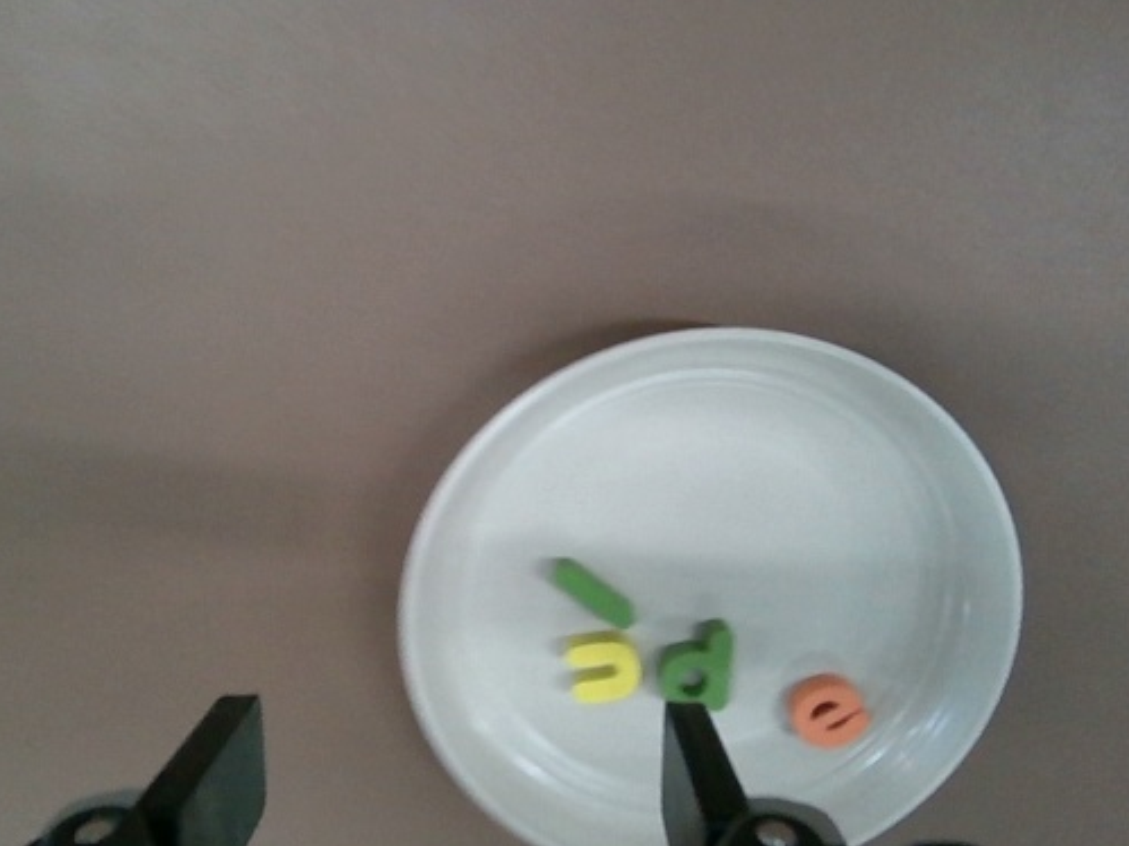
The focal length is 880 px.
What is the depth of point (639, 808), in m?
0.33
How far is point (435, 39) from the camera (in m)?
0.27
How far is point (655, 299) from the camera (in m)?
0.29
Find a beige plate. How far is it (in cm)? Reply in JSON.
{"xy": [747, 437], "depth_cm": 29.5}
